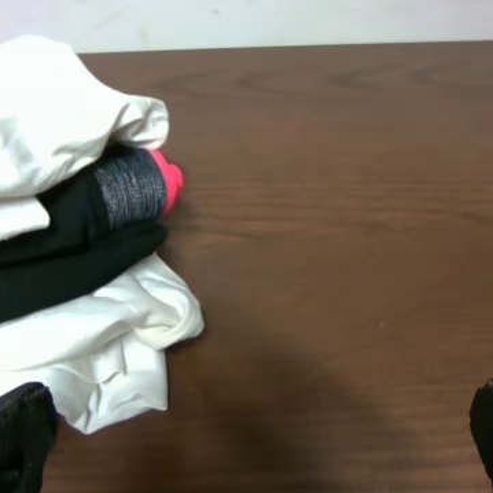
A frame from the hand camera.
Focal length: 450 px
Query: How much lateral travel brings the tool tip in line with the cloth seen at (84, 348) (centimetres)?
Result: That's 8.5 centimetres left.
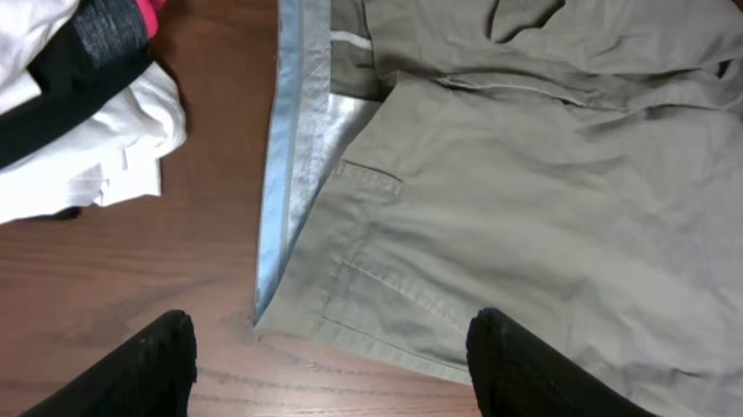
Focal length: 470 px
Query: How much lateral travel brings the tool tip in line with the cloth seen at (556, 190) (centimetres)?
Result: That's 17.7 centimetres right.
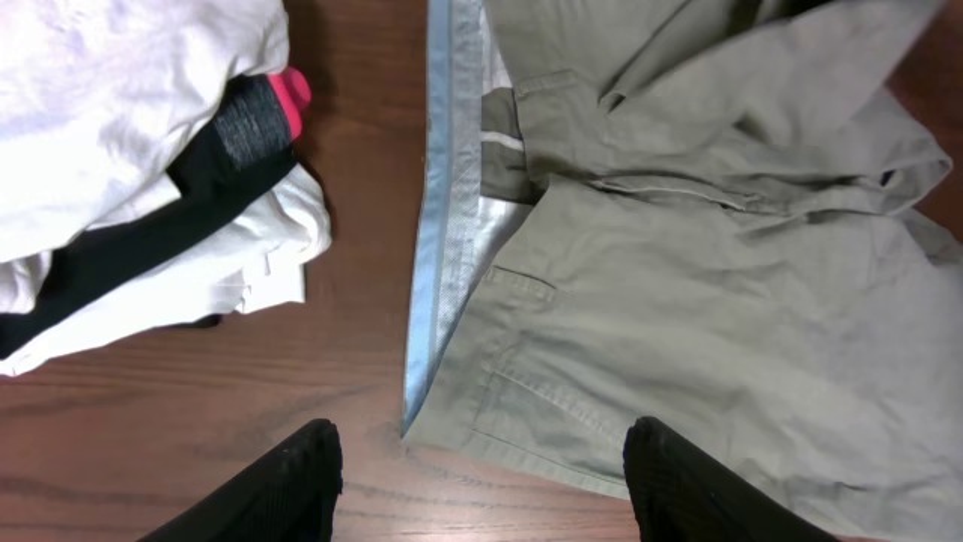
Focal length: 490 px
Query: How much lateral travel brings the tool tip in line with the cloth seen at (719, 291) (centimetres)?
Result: That's 18.0 centimetres right.
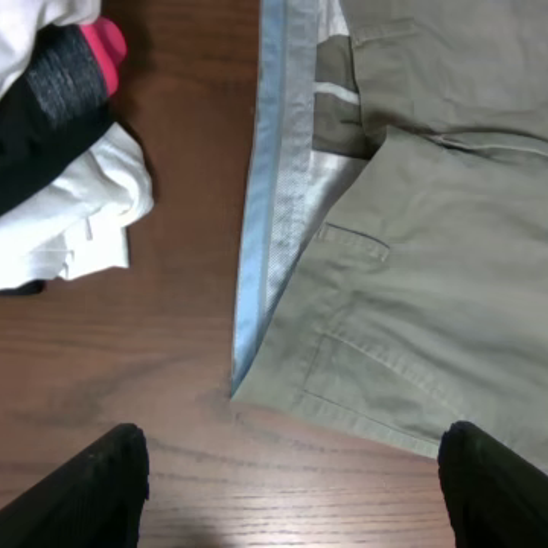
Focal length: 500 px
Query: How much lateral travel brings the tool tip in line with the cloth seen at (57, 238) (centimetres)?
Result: That's 14.2 centimetres left.
